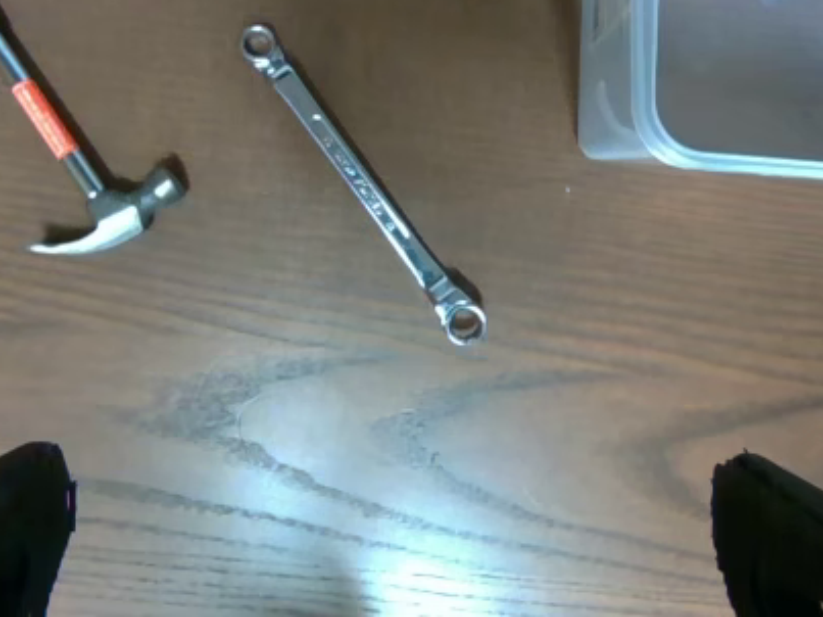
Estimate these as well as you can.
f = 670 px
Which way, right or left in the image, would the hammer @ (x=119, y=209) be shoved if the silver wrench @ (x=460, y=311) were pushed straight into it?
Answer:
left
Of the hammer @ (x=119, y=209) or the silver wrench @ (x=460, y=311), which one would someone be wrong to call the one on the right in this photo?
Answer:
the hammer
